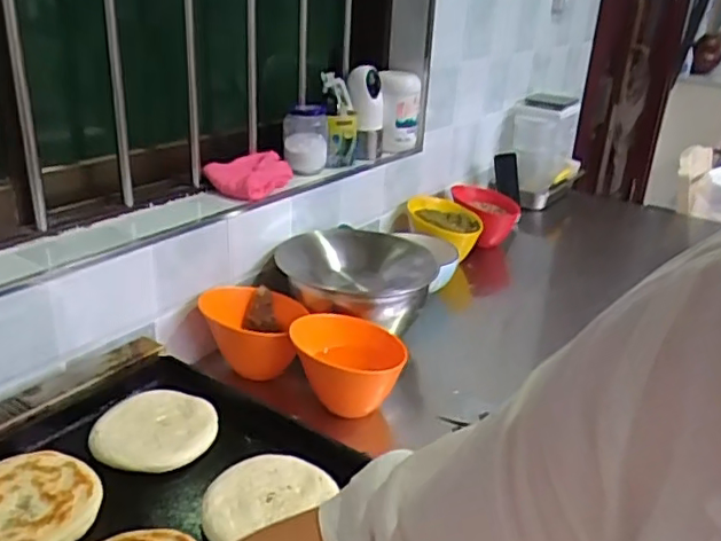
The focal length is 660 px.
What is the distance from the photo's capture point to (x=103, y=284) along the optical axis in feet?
3.064

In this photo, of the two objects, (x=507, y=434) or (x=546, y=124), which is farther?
(x=546, y=124)

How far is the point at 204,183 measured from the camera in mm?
1107

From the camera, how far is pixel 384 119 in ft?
4.678

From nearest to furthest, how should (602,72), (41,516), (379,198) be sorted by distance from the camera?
1. (41,516)
2. (379,198)
3. (602,72)

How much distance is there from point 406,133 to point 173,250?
0.694 meters

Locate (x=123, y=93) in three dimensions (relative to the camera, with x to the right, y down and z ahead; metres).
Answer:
(-0.341, -0.254, 0.949)

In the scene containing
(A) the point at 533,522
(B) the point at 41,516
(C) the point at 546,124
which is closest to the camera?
(A) the point at 533,522

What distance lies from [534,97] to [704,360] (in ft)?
6.540

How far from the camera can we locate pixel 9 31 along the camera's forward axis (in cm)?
77.3

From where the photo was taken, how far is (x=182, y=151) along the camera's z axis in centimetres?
112.9

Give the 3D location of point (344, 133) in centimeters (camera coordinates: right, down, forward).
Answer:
(-3.2, -27.4, 132.4)

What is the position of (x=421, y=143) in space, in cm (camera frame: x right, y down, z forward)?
(14.4, -30.1, 156.8)

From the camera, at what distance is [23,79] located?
79.5 centimetres

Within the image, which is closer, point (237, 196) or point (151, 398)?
point (151, 398)

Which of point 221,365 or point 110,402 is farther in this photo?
point 221,365

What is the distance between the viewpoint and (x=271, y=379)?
1.028m

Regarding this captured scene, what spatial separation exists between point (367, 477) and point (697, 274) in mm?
221

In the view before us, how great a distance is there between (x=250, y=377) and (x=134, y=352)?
0.258m

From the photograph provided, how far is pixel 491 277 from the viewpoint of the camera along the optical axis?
5.374ft

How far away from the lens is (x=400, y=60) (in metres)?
1.885

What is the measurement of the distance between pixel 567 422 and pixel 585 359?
2.7 cm

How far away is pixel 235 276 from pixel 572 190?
119.6 cm
